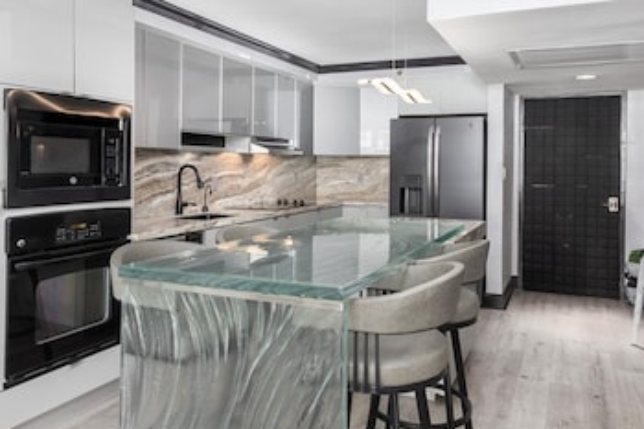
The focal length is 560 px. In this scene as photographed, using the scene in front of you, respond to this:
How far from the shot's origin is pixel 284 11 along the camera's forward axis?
12.9 ft

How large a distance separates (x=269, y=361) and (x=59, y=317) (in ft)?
5.40

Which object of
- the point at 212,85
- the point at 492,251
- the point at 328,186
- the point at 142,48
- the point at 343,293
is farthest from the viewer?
the point at 328,186

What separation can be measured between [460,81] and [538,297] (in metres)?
2.32

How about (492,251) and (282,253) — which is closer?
(282,253)

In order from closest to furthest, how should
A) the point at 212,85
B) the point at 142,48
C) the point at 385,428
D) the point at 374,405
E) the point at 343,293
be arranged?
the point at 343,293
the point at 374,405
the point at 385,428
the point at 142,48
the point at 212,85

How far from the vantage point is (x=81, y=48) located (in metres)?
2.95

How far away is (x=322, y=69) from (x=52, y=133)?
3635 millimetres

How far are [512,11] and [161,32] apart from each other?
2.33 metres

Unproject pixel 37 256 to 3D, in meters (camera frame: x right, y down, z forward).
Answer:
(-1.34, 0.19, 2.74)

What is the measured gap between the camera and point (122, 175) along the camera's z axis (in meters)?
3.19

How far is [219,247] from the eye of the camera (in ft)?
7.60

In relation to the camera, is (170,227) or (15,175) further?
(170,227)

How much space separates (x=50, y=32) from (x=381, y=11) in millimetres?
2130

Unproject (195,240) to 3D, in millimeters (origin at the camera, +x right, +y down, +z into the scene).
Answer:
(-816, 157, 3724)

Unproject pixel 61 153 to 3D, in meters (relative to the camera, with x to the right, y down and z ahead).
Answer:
(-1.30, -0.31, 2.86)

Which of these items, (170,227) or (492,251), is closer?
(170,227)

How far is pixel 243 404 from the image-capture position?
5.78 ft

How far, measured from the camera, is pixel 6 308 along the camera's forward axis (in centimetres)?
264

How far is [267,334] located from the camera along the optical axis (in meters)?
1.72

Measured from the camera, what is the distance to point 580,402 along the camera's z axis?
10.2 ft

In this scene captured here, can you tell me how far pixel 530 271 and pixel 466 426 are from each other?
374 centimetres

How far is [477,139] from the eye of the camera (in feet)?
16.6
